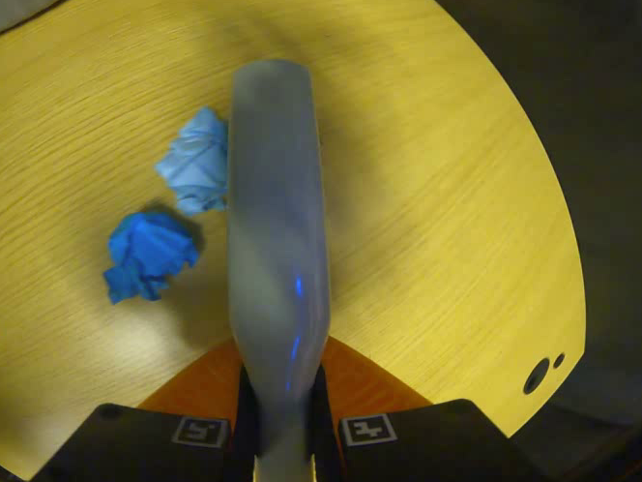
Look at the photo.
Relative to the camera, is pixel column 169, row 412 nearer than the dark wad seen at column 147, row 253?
yes

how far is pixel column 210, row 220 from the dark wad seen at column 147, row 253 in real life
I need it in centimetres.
The distance is about 3.8 cm.

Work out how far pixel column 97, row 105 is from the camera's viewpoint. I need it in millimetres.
That's 118 mm.

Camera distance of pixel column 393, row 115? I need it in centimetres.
Around 17.6 cm.

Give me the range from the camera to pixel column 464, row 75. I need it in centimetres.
Maybe 19.9 cm.

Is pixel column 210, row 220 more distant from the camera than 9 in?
no

